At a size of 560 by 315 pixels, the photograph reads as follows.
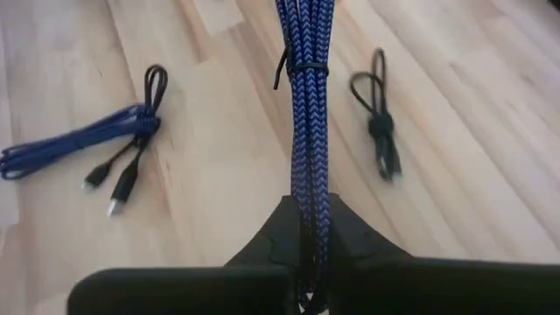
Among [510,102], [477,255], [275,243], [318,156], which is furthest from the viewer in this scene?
[510,102]

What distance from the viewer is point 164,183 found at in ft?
0.831

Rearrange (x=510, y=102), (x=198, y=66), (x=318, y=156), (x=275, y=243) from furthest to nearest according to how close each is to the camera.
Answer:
(x=198, y=66), (x=510, y=102), (x=318, y=156), (x=275, y=243)

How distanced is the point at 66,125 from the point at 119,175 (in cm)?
9.1

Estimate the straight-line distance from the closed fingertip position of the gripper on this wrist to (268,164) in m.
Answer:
0.138

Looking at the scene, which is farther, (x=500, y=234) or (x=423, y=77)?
(x=423, y=77)

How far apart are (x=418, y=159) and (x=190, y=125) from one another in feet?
0.665

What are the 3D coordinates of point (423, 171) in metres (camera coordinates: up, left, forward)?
(-0.010, -0.115, 0.224)

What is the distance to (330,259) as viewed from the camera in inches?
3.03

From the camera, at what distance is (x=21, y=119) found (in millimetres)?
301

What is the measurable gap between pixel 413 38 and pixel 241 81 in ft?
0.544

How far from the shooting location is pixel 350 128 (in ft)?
0.802

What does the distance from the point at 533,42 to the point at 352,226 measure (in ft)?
0.942

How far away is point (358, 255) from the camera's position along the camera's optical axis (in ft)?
0.207

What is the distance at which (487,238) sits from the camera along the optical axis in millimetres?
203

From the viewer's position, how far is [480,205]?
211 millimetres

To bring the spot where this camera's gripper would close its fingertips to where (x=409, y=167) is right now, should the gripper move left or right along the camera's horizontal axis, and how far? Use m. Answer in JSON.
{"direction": "right", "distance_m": 0.095}

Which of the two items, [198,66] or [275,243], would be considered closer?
[275,243]

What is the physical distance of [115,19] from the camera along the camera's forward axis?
0.327 meters

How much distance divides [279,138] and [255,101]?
0.148 ft

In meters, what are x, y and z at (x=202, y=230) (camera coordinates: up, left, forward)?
(-0.059, 0.062, 0.235)

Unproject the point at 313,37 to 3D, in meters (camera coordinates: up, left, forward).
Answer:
(0.045, -0.013, 0.105)

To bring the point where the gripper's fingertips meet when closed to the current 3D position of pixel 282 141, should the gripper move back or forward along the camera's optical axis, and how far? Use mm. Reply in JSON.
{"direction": "forward", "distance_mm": 140}

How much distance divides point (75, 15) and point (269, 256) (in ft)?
1.367

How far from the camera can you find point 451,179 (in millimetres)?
219

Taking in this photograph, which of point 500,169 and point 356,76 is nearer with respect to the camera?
point 500,169

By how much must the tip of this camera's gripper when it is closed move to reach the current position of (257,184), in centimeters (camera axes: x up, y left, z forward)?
(-0.2, 2.8, 13.1)
